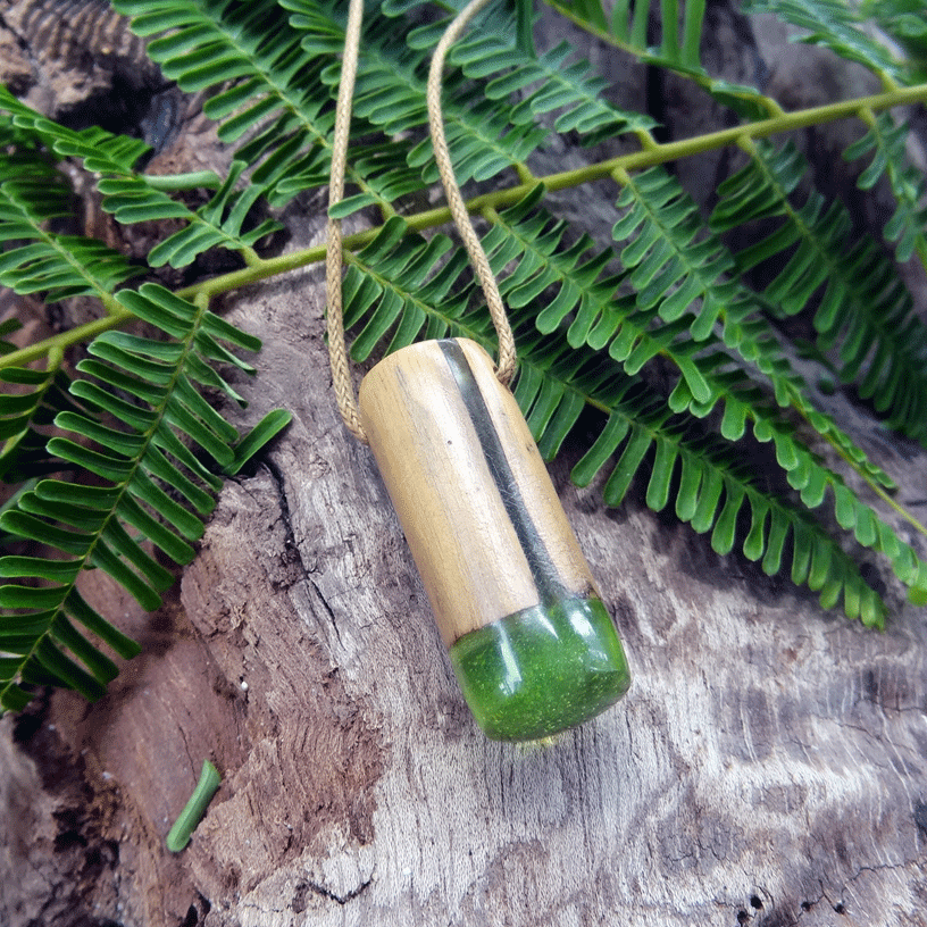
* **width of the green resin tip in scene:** 0.6in.
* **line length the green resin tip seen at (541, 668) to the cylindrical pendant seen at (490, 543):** 0.5in.
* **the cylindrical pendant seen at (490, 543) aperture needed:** 0.6in.
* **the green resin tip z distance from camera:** 4.0in.
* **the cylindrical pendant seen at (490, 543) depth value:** 4.1in.
